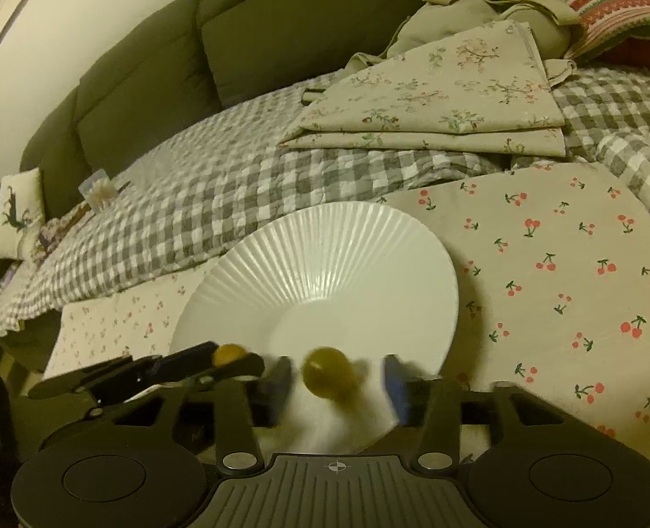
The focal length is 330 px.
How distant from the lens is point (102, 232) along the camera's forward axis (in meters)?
0.457

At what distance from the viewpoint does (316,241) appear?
27.5 centimetres

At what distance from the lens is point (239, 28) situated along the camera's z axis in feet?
2.173

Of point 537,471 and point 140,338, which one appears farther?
point 140,338

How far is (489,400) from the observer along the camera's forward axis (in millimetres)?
76

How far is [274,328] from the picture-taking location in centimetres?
25.8

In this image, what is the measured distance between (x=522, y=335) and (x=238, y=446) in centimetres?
17.8

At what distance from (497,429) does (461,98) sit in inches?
13.91

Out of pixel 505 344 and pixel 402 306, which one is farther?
pixel 402 306

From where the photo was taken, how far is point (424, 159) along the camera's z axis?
11.06 inches

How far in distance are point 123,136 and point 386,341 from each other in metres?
1.033

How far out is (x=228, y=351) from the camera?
207 millimetres

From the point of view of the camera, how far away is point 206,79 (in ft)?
2.491

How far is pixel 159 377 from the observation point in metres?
0.185

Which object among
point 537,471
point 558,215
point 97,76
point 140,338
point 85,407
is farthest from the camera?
point 97,76

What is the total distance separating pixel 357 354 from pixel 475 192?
16.1 centimetres

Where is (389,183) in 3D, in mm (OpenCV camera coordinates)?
(58, -74, 294)

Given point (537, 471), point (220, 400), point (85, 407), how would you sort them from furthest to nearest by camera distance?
1. point (85, 407)
2. point (220, 400)
3. point (537, 471)

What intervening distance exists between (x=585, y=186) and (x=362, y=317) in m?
0.207

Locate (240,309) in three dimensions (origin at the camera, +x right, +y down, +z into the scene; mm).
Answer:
(-70, 37, 268)

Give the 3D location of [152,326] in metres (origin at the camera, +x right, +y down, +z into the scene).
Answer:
(-0.198, 0.068, 0.340)

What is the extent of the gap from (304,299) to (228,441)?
20.3cm

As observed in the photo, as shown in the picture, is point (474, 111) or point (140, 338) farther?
point (140, 338)
